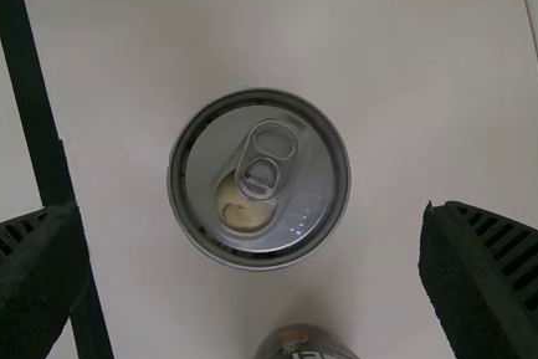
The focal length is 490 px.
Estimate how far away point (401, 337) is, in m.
0.303
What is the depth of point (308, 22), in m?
0.299
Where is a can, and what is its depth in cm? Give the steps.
Location: (259, 174)
Endpoints: (194, 244), (323, 114)
Span in the image = sqrt((323 - 194)^2 + (244 - 114)^2) = 183 px
True span ≈ 5.4 cm
Depth = focal length * true span / span in the image = 490 * 5.4 / 183 = 14.5 cm
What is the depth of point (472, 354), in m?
0.086
